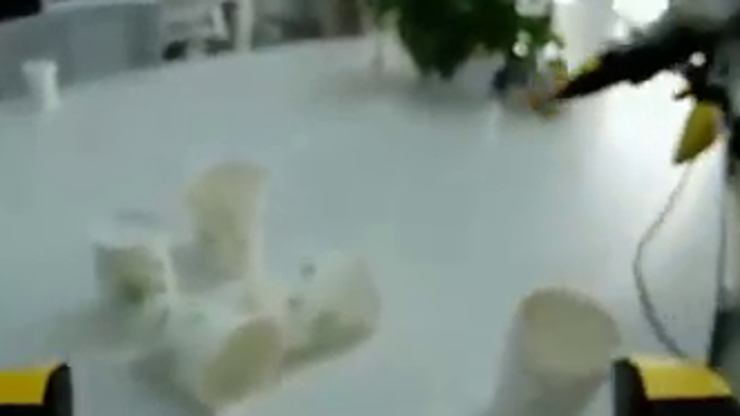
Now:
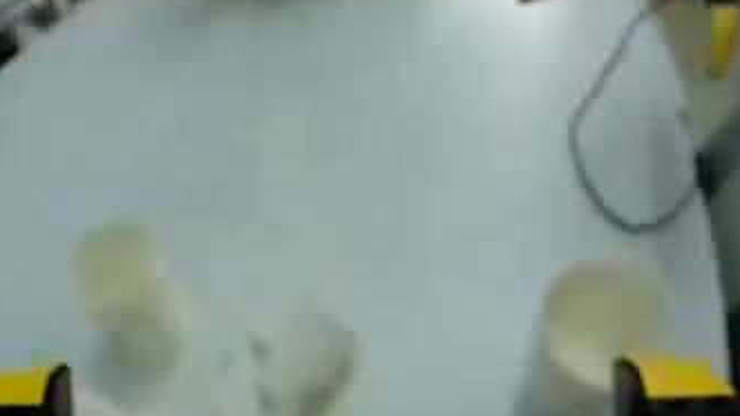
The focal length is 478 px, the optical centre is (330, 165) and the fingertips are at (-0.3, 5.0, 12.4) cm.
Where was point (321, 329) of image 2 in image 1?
[359, 276]
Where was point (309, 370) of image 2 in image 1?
[337, 298]
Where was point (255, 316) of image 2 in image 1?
[315, 254]
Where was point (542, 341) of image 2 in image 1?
[517, 336]
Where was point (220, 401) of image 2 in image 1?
[258, 290]
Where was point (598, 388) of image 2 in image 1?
[563, 375]
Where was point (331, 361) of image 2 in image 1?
[355, 306]
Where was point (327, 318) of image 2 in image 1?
[367, 271]
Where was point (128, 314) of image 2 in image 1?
[223, 219]
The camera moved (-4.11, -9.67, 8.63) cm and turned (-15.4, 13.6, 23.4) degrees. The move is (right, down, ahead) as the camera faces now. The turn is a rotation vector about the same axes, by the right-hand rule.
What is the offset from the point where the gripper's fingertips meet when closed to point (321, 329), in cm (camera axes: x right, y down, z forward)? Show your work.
Match in image 1: (359, 276)
Lens distortion: small
Corrected for the turn = (359, 276) rotated by (15.4, -13.6, -23.4) degrees = (263, 151)
Shift in y = 151 - 329 = -178 px
Pixels from centre = 151 - 165 = -14 px
Depth = (focal length * move down - pixels from centre * move ahead) / shift = (478 * (-9.67) - (-14) * 8.63) / (-178) = (-4622.26 - (-120.82)) / (-178) = -4501.44 / (-178) = 25.3 cm
Right of the camera ≈ -0.5 cm
Down from the camera ≈ 9.1 cm
Offset = (right, down, depth) - fingertips = (-0.5, 9.1, 25.3) - (-0.3, 5.0, 12.4) = (-0.2, 4.1, 12.9) cm
Would the fingertips close on that exact spot? no
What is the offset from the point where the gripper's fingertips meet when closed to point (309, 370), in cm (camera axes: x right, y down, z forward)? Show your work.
Match in image 1: (337, 298)
Lens distortion: small
Corrected for the turn = (337, 298) rotated by (15.4, -13.6, -23.4) degrees = (252, 180)
Shift in y = 180 - 370 = -190 px
Pixels from centre = 180 - 165 = 15 px
Depth = (focal length * move down - pixels from centre * move ahead) / shift = (478 * (-9.67) - 15 * 8.63) / (-190) = (-4622.26 - 129.45) / (-190) = -4751.71 / (-190) = 25.0 cm
Right of the camera ≈ -1.2 cm
Down from the camera ≈ 11.5 cm
Offset = (right, down, depth) - fingertips = (-1.2, 11.5, 25.0) - (-0.3, 5.0, 12.4) = (-0.9, 6.5, 12.6) cm
Would the fingertips close on that exact spot? no
